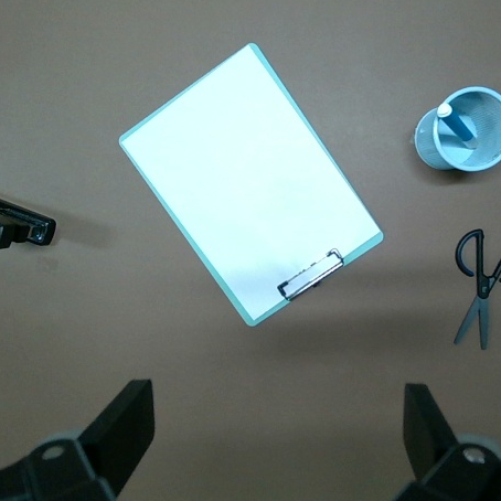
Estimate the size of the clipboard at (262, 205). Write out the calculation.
Actual span ≈ 30.7 cm
Edges: (185, 90), (315, 284)
Span in pixels = √((315 - 185)² + (284 - 90)²) = 234 px
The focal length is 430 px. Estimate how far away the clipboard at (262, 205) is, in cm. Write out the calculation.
Distance from the camera = focal length × actual span / span in pixels = 430 × 30.7 / 234 = 56.4 cm
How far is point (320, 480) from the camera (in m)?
0.606
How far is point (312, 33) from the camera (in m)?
0.547
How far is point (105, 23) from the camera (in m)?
0.551
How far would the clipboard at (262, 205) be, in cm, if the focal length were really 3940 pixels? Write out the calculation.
Distance from the camera = focal length × actual span / span in pixels = 3940 × 30.7 / 234 = 516.9 cm
